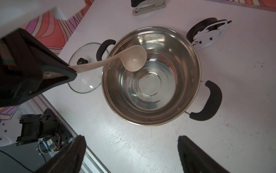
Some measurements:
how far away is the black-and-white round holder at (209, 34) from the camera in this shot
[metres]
It's 0.279 m away.
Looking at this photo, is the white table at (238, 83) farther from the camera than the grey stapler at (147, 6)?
No
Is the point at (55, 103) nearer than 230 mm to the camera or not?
No
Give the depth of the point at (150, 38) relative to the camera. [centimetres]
It's roughly 30.8 cm from the lens.
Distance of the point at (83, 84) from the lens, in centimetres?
45.5 cm from the camera.
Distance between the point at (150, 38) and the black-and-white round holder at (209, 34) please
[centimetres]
I get 16.8 cm.
